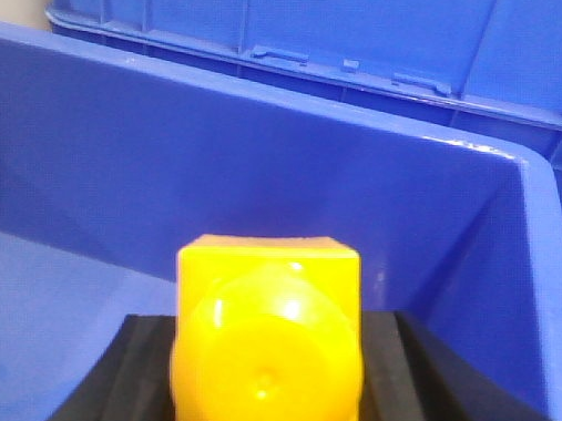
Q1. Would pixel (461, 203) be more than 0.2 m from the camera in this shot? Write 1 for yes and 0 for no.
A1. 1

Q2. How far from the camera would you say pixel (31, 310) is, in meters? No need to be exact. Leave out the unit.
A2. 0.39

Q3. Say which is nearer to the lens: pixel (420, 172) or pixel (141, 230).
A3. pixel (420, 172)

Q4. From the camera, how far is pixel (398, 163), in meters? No need to be exact. Leave out the unit.
A4. 0.32

Q5. How far from pixel (141, 230) is pixel (461, 203), in meters? No need to be exact. Leave out the unit.
A5. 0.22

Q6. Please tell me the depth of pixel (100, 135) as seen from the camera. In meters, please. No need to be exact. Leave out the unit.
A6. 0.36

Q7. Give the depth of pixel (198, 103) relative to the camera. In meters, please. No need to be exact. Leave out the unit.
A7. 0.33

Q8. How far apart, point to point, are pixel (398, 163) and pixel (198, 103), in meters? No need to be exact. Leave out the unit.
A8. 0.12

